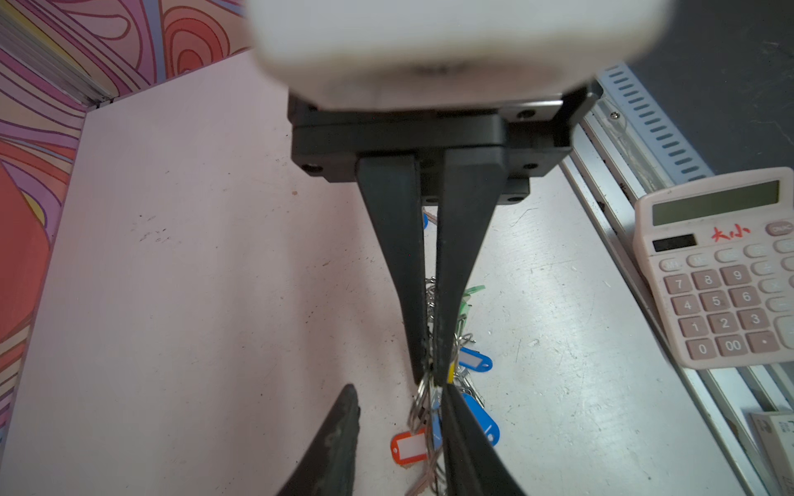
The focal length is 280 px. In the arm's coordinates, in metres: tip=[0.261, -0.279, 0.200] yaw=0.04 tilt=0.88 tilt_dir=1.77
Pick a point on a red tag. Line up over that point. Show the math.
Red tag: at (408, 447)
Going straight down, the gripper lands at: (434, 381)
Error right in the image ≈ -0.027 m
Error up in the image ≈ -0.051 m
Image right, in the arm's axes = (cos(yaw), sin(yaw)) = (cos(0.04), sin(0.04)) = (0.999, 0.040)
Image up, in the arm's axes = (-sin(yaw), cos(yaw)) = (-0.040, 0.999)
Move = error right · image right + error up · image up = -0.027 · (0.999, 0.040) + (-0.051) · (-0.040, 0.999) = (-0.025, -0.052) m
Target = tip + move = (0.261, -0.279) + (-0.025, -0.052) = (0.236, -0.331) m
Length of the move = √((-0.025)² + (-0.052)²) = 0.058 m
Lined up already (within 0.02 m)? 0.058 ≥ 0.02, so no
